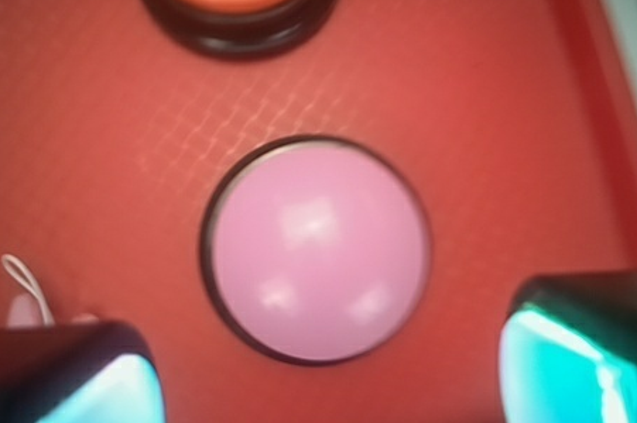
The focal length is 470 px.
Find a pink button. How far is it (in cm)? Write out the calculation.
Location: (317, 250)
Edge pixels: (237, 174), (394, 330)
Span in pixels = sqrt((394 - 237)^2 + (330 - 174)^2) = 221 px
Actual span ≈ 7.3 cm
Distance = focal length * actual span / span in pixels = 470 * 7.3 / 221 = 15.5 cm
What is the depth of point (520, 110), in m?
0.201
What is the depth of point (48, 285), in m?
0.173
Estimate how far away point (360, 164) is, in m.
0.157
